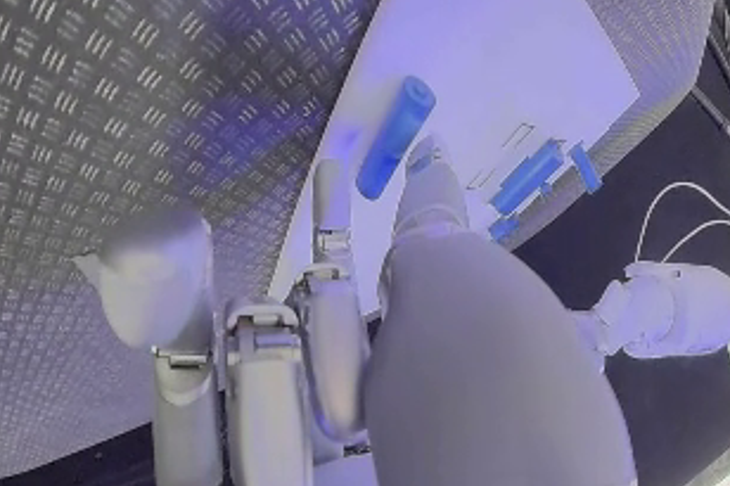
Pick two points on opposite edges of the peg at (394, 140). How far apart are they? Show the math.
True size ≈ 4.9 cm
Endpoints: (366, 197), (423, 83)
Size in pixels = √((423 − 366)² + (197 − 83)²) = 127 px
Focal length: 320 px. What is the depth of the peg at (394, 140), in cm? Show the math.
Distance = focal length × true size / size in pixels = 320 × 4.9 / 127 = 12.3 cm
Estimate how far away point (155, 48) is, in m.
0.065
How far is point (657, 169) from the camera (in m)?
0.625
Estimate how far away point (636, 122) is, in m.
0.412
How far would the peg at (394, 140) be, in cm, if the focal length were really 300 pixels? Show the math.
Distance = focal length × true size / size in pixels = 300 × 4.9 / 127 = 11.6 cm
